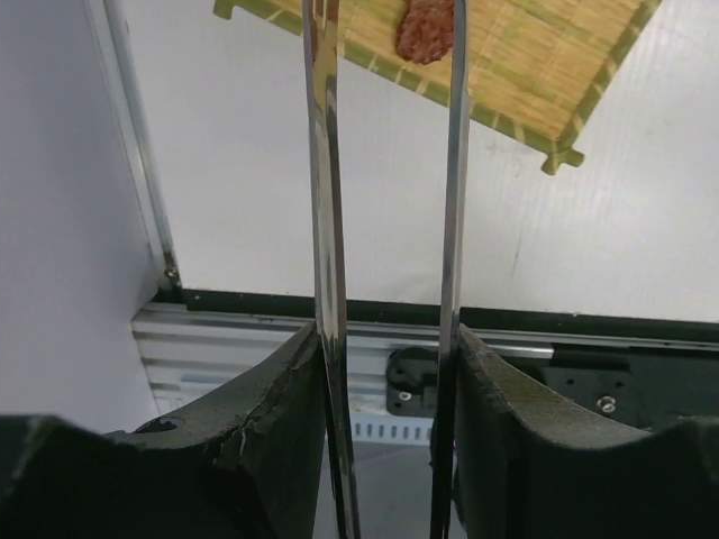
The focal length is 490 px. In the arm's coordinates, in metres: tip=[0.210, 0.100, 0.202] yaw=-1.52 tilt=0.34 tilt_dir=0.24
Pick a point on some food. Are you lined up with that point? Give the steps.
Food: pixel (425, 30)
Going straight down, the gripper lands at: (412, 152)
Gap right in the picture ≈ 0.007 m
Gap up in the picture ≈ 0.071 m
Picture right, in the arm's axes = (cos(yaw), sin(yaw)) = (cos(-1.52), sin(-1.52)) = (0.051, -0.999)
Picture up, in the arm's axes = (-sin(yaw), cos(yaw)) = (0.999, 0.051)
Move = gap right × picture right + gap up × picture up = 0.007 × (0.051, -0.999) + 0.071 × (0.999, 0.051) = (0.071, -0.003) m
Target = tip + move = (0.210, 0.100) + (0.071, -0.003) = (0.281, 0.097) m
Length of the move = √(0.071² + (-0.003)²) = 0.071 m
Lined up (within 0.02 m)? 0.071 ≥ 0.02, so no
